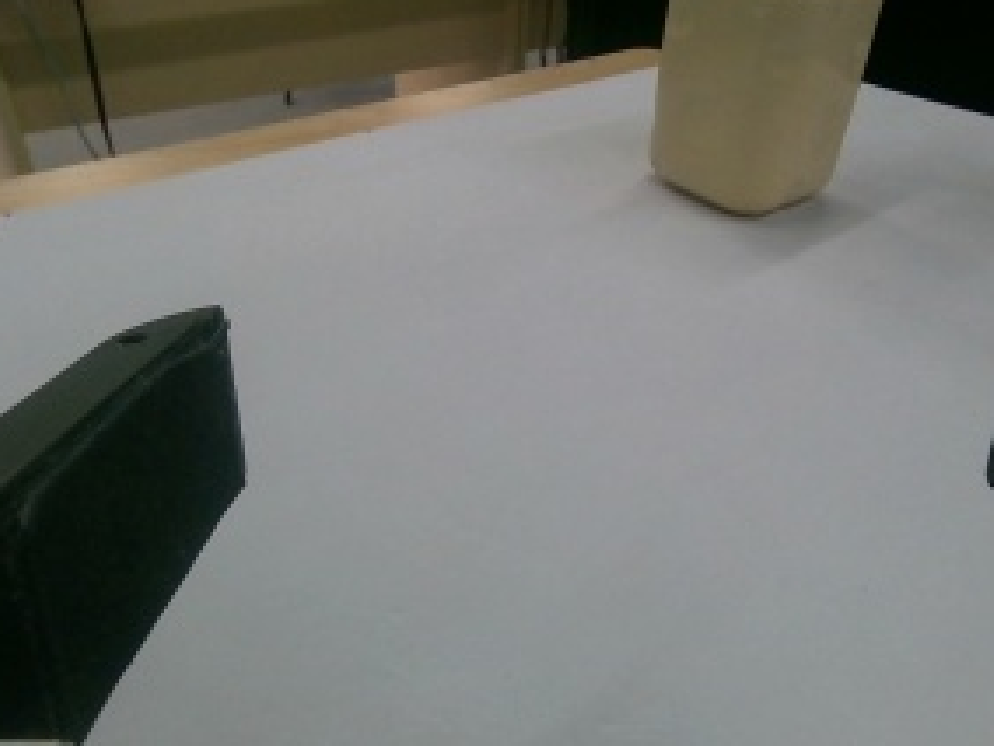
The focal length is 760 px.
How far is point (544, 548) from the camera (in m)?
0.213
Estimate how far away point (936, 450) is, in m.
0.257
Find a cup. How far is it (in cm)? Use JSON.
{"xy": [761, 78], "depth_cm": 35.5}
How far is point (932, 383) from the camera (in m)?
0.288
